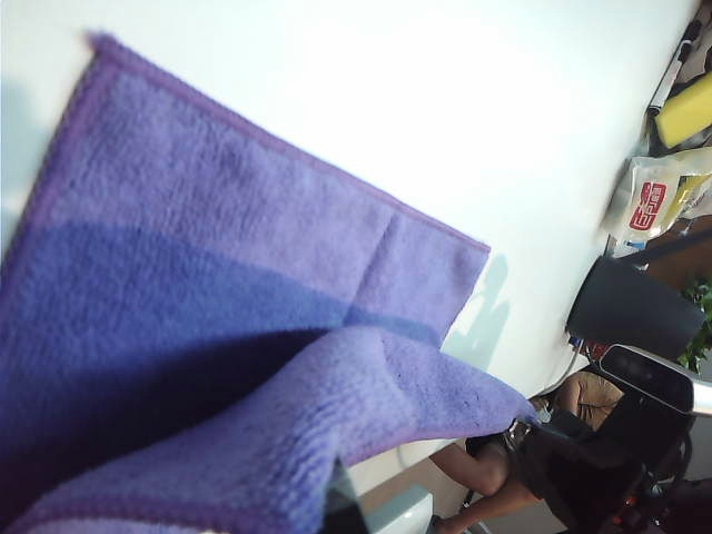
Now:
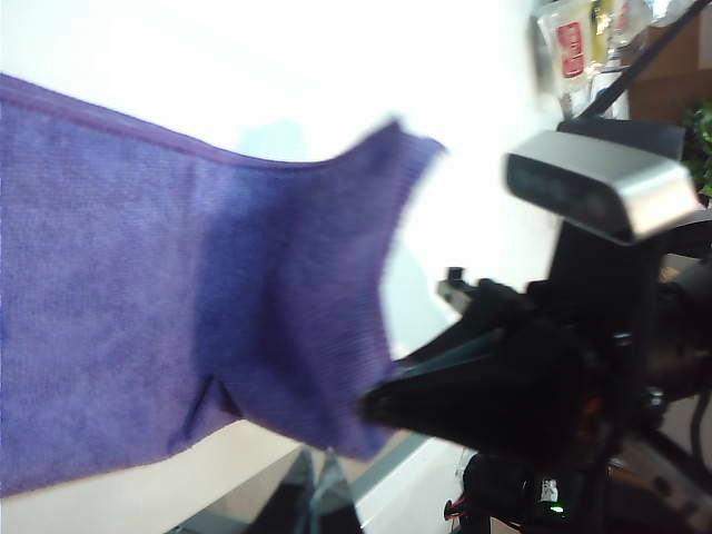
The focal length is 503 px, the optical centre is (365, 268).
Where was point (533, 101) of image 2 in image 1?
[593, 233]
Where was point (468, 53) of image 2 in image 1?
[575, 183]
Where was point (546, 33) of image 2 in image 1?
[633, 182]
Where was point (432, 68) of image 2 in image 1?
[548, 190]
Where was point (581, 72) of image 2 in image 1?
[646, 229]
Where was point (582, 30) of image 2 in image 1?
[666, 195]
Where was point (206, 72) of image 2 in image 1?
[411, 163]
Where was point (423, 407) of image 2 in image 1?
out of view
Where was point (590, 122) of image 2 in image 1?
[626, 269]
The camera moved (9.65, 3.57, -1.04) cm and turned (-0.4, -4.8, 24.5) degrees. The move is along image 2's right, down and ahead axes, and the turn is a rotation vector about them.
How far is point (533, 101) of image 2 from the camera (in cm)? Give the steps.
Same point in image 1: (593, 233)
Lens distortion: small
With the camera's turn undone = (593, 233) rotated by (0.4, 4.8, -24.5) degrees = (607, 124)
Parallax in x = 607 − 533 = 74 px
Pixels from centre = 607 − 365 = 242 px
Depth = (focal length × move right − pixels from centre × move ahead) ÷ parallax = (503 × 9.65 − 242 × (-1.04)) ÷ 74 = (4853.95 − (-251.68)) ÷ 74 = 5105.63 ÷ 74 = 69.0 cm
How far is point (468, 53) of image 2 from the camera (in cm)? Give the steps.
Same point in image 1: (575, 183)
Lens distortion: small
With the camera's turn undone = (575, 183) rotated by (0.4, 4.8, -24.5) degrees = (568, 85)
Parallax in x = 568 − 468 = 100 px
Pixels from centre = 568 − 365 = 203 px
Depth = (focal length × move right − pixels from centre × move ahead) ÷ parallax = (503 × 9.65 − 203 × (-1.04)) ÷ 100 = (4853.95 − (-211.12)) ÷ 100 = 5065.07 ÷ 100 = 50.7 cm
